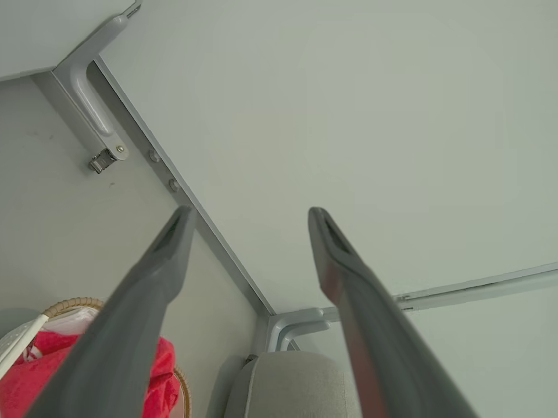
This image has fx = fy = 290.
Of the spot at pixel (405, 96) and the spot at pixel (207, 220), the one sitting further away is the spot at pixel (207, 220).
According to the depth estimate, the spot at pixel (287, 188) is 705 millimeters from the camera.
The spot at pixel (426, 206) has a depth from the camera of 696 millimeters.
